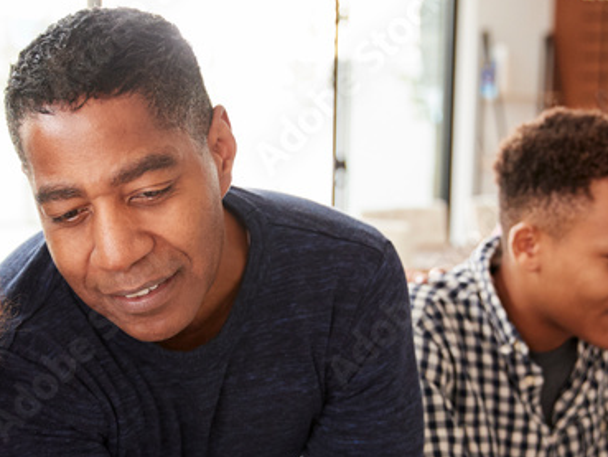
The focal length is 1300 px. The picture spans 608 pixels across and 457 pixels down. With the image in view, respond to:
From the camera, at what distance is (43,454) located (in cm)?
123

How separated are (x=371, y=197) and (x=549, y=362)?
6.05 meters

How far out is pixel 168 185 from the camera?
3.93ft

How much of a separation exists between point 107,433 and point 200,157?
30cm

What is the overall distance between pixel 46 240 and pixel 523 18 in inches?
281

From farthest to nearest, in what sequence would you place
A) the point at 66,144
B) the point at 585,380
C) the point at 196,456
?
the point at 585,380
the point at 196,456
the point at 66,144

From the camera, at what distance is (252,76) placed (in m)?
7.23

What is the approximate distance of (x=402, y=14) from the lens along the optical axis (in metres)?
7.88

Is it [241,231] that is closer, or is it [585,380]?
[241,231]

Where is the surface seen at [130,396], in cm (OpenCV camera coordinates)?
(-18, 17, 131)

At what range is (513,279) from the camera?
1790 mm

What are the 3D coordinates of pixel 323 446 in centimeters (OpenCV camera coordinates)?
(2, 24, 141)

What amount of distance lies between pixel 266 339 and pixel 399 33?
664 centimetres

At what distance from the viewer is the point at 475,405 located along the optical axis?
5.52ft

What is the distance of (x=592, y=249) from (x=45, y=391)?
80 centimetres

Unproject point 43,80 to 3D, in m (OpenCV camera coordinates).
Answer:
(-0.23, -0.13, 1.16)

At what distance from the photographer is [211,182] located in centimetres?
127

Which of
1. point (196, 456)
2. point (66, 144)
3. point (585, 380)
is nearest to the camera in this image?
point (66, 144)

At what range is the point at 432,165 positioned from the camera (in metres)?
8.14

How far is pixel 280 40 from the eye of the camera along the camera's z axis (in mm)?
7342

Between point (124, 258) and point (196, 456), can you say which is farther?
point (196, 456)

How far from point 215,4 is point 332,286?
5.84 metres
